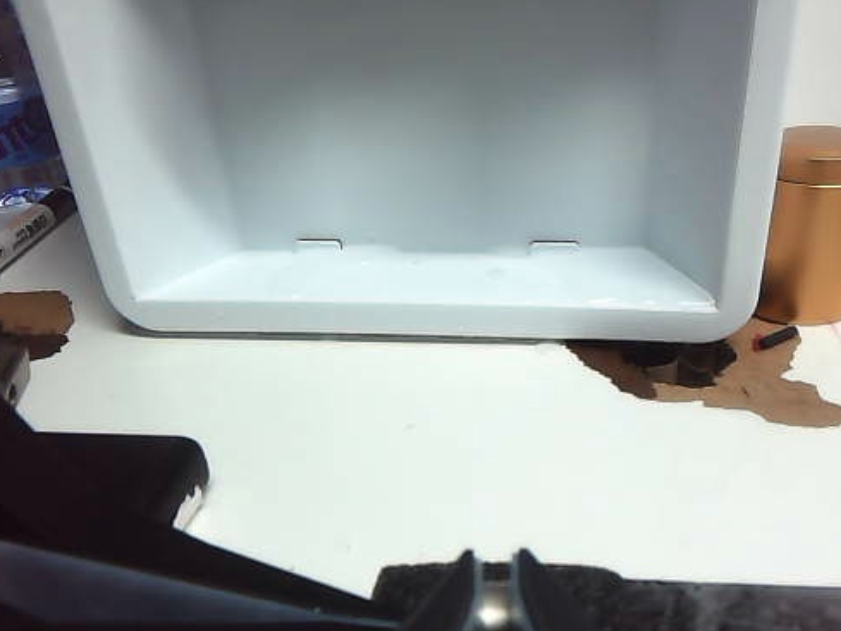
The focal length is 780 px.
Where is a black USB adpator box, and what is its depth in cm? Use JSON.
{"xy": [102, 466], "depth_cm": 21.7}
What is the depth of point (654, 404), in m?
0.264
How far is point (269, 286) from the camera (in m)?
0.324
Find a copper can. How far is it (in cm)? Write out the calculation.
Position in the image: (819, 219)
Edges: (806, 326), (837, 127)
Span in the image = √((837 - 806)² + (326 - 127)²) = 201 px
Physical span ≈ 7.4 cm
Depth = focal length × physical span / span in the image = 780 × 7.4 / 201 = 28.7 cm
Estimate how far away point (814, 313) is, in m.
0.301
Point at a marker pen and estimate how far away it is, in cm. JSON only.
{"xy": [16, 238], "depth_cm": 41.7}
